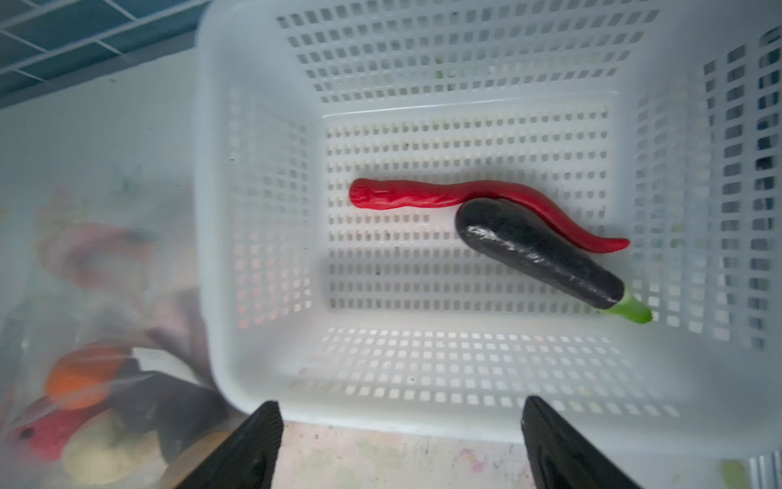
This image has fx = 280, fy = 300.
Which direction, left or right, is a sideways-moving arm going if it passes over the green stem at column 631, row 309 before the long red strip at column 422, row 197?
left
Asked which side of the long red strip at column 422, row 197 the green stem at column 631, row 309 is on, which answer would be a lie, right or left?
left
